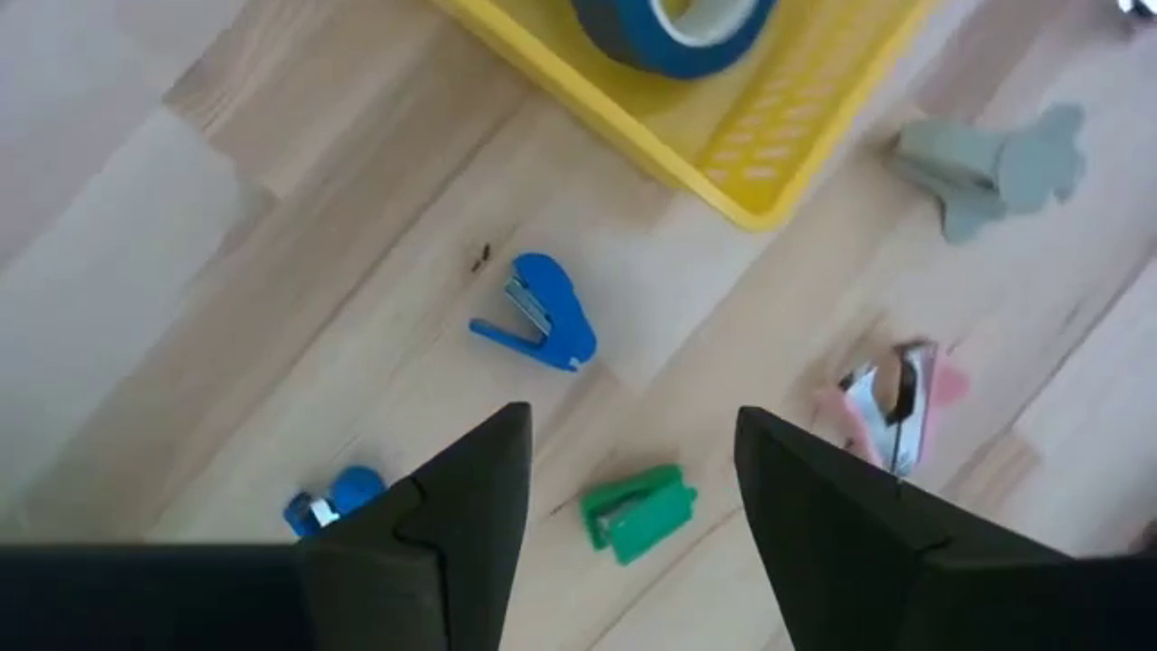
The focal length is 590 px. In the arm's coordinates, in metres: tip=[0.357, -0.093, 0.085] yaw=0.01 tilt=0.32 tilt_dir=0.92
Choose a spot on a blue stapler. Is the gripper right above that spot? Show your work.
Blue stapler: pixel (539, 290)
Spot straight below the gripper: (562, 359)
Gap right in the image ≈ -0.007 m
Gap up in the image ≈ 0.022 m
Image right, in the arm's axes = (cos(yaw), sin(yaw)) = (cos(0.01), sin(0.01)) = (1.000, 0.010)
Image up, in the arm's axes = (-sin(yaw), cos(yaw)) = (-0.010, 1.000)
Move = gap right · image right + gap up · image up = -0.007 · (1.000, 0.010) + 0.022 · (-0.010, 1.000) = (-0.007, 0.022) m
New position = tip + move = (0.357, -0.093) + (-0.007, 0.022) = (0.350, -0.071) m
Length of the move = √((-0.007)² + 0.022²) = 0.023 m
Lined up (within 0.02 m)? 0.023 ≥ 0.02, so no
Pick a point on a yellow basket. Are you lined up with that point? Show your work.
Yellow basket: pixel (733, 134)
Spot straight below the gripper: (562, 359)
Gap right in the image ≈ 0.057 m
Gap up in the image ≈ 0.073 m
Image right, in the arm's axes = (cos(yaw), sin(yaw)) = (cos(0.01), sin(0.01)) = (1.000, 0.010)
Image up, in the arm's axes = (-sin(yaw), cos(yaw)) = (-0.010, 1.000)
Move = gap right · image right + gap up · image up = 0.057 · (1.000, 0.010) + 0.073 · (-0.010, 1.000) = (0.056, 0.074) m
New position = tip + move = (0.357, -0.093) + (0.056, 0.074) = (0.413, -0.019) m
Length of the move = √(0.056² + 0.074²) = 0.093 m
Lined up (within 0.02 m)? 0.093 ≥ 0.02, so no
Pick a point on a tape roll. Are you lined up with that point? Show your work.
Tape roll: pixel (680, 46)
Spot straight below the gripper: (562, 359)
Gap right in the image ≈ 0.030 m
Gap up in the image ≈ 0.092 m
Image right, in the arm's axes = (cos(yaw), sin(yaw)) = (cos(0.01), sin(0.01)) = (1.000, 0.010)
Image up, in the arm's axes = (-sin(yaw), cos(yaw)) = (-0.010, 1.000)
Move = gap right · image right + gap up · image up = 0.030 · (1.000, 0.010) + 0.092 · (-0.010, 1.000) = (0.029, 0.092) m
New position = tip + move = (0.357, -0.093) + (0.029, 0.092) = (0.386, -0.001) m
Length of the move = √(0.029² + 0.092²) = 0.096 m
Lined up (within 0.02 m)? 0.096 ≥ 0.02, so no
